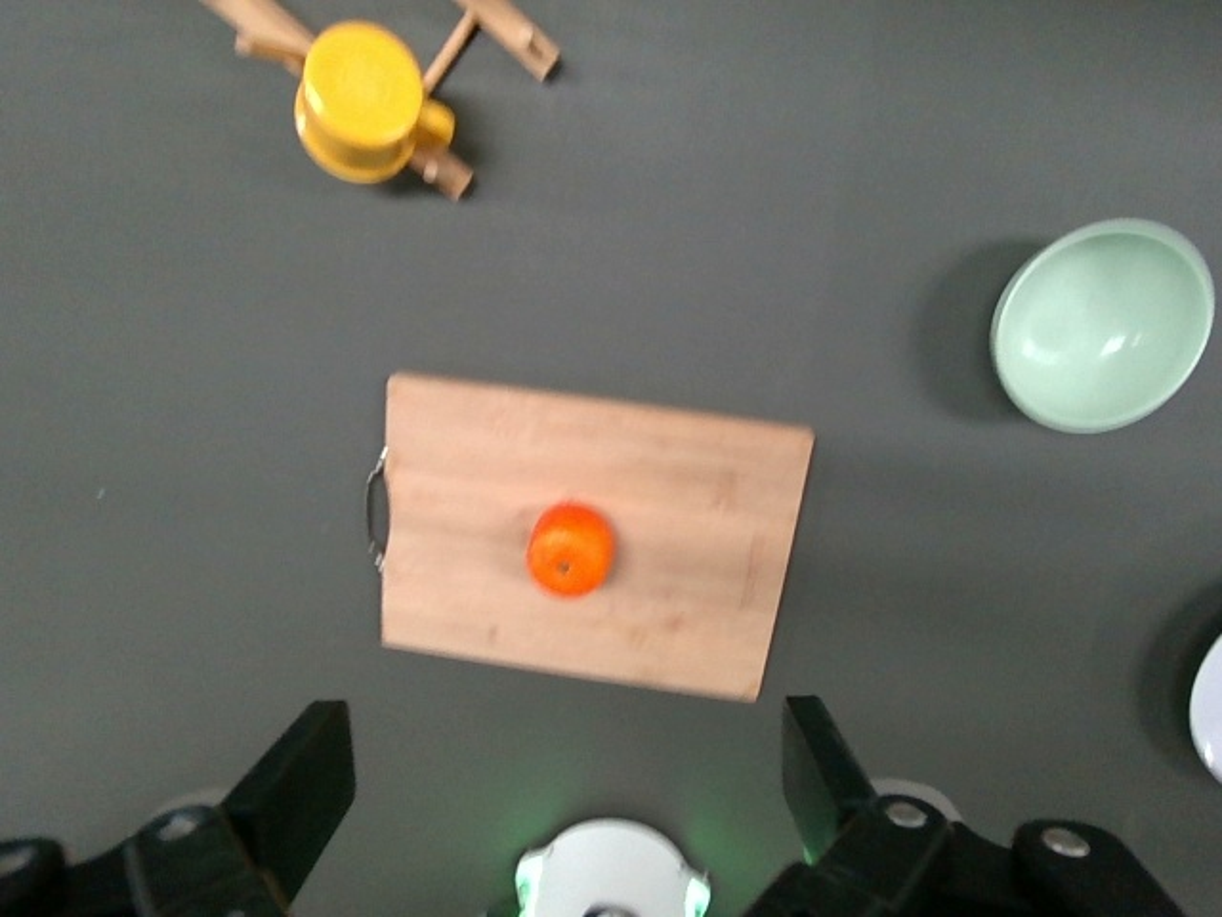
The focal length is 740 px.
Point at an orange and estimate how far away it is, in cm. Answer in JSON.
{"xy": [569, 553], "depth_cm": 54.3}
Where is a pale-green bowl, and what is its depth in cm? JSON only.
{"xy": [1104, 319], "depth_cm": 51.9}
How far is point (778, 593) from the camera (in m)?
0.599
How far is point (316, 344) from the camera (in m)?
0.579
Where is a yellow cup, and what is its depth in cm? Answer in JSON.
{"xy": [363, 113], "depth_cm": 42.7}
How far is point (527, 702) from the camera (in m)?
0.660
